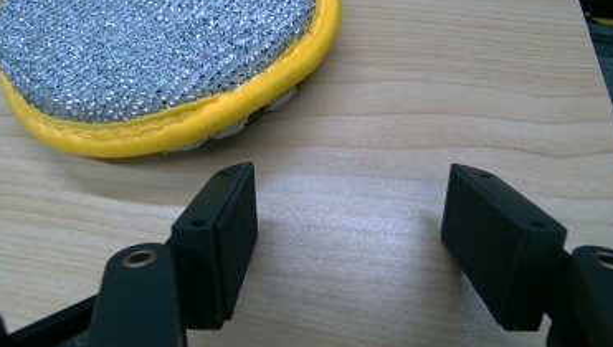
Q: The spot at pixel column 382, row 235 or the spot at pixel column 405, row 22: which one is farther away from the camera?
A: The spot at pixel column 405, row 22.
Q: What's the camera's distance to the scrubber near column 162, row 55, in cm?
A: Roughly 10.6 cm.
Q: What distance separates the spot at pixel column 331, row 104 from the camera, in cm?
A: Roughly 13.4 cm.
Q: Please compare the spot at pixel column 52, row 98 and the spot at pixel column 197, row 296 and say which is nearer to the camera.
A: The spot at pixel column 197, row 296.
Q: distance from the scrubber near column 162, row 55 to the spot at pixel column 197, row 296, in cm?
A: Roughly 7.2 cm.
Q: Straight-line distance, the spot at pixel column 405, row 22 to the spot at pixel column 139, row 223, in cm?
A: Roughly 13.2 cm.
